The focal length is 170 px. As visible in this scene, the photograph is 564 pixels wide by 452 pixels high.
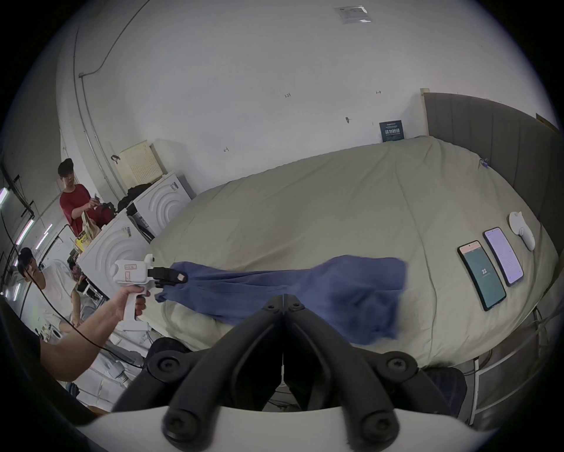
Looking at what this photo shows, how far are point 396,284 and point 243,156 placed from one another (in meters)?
1.356

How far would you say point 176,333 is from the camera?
36.3 cm

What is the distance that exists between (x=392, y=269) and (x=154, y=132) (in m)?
2.136

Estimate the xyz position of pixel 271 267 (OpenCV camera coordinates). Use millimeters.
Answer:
(-26, 106, 420)

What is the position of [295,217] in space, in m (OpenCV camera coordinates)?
(0.044, -0.030, 0.552)

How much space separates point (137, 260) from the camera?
0.934 metres

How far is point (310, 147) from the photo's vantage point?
112.6 cm

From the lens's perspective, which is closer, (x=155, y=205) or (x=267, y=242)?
(x=267, y=242)

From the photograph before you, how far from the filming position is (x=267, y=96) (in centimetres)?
94.4

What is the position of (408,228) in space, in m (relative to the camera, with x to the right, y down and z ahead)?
(0.314, 0.006, 0.336)

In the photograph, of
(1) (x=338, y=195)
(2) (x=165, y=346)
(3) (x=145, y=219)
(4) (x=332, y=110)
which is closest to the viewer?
(2) (x=165, y=346)

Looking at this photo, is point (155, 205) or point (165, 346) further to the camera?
point (155, 205)

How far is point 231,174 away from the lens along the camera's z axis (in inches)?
55.90

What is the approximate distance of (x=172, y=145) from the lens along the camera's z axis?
52.06 inches

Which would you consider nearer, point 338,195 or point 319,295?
point 319,295

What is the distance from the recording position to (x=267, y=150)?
1.214 m

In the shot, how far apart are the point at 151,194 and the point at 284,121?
1232mm

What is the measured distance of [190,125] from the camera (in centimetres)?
116.6

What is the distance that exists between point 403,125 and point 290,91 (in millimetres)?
832

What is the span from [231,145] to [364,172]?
1086 mm

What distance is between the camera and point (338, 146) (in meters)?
1.075

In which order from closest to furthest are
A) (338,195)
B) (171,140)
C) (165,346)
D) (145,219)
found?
(165,346)
(338,195)
(145,219)
(171,140)

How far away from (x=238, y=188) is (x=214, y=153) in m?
0.556
